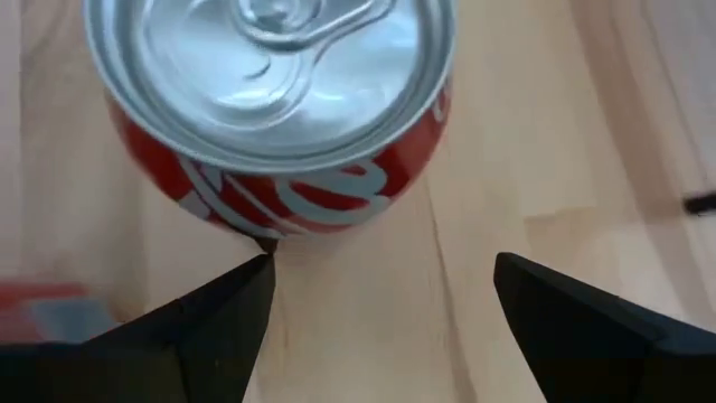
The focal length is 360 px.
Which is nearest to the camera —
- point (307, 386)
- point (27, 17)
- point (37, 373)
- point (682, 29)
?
point (37, 373)

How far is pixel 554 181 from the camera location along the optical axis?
0.626ft

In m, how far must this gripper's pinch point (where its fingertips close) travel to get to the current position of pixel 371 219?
0.066

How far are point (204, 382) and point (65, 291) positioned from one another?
0.413 ft

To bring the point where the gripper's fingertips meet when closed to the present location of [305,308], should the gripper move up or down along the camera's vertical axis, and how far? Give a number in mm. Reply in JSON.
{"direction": "down", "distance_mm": 28}

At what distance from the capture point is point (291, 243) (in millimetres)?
167

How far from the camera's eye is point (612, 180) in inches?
7.69

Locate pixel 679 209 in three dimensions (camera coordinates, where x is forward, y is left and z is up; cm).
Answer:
(19.6, -17.7, -0.3)

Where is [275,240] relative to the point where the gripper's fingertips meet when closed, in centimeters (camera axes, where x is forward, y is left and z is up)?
(5.7, 4.7, 0.2)

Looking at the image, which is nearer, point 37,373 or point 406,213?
point 37,373

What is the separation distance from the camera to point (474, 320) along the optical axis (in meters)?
0.169

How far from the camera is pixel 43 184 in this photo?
0.160 m

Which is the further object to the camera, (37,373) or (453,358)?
(453,358)

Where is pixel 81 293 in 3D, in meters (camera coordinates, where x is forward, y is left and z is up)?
(0.152, 0.116, -0.038)

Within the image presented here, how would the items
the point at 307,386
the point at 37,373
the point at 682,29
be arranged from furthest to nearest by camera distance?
the point at 682,29, the point at 307,386, the point at 37,373

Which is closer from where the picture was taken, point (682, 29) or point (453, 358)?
point (453, 358)

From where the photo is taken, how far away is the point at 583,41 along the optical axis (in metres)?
0.214

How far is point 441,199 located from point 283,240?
0.259 ft

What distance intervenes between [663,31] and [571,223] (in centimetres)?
14.6

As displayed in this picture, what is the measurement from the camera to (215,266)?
161mm

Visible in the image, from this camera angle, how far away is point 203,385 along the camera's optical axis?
0.067 metres

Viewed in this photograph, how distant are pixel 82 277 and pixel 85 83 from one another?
0.092m

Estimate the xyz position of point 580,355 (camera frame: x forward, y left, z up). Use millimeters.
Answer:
(73, -46, -31)

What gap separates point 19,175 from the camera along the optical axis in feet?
0.524

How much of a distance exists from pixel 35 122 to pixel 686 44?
36.2 cm

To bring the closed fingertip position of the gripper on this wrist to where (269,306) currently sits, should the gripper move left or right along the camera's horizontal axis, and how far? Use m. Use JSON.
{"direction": "left", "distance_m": 0.034}

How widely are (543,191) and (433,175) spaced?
0.195ft
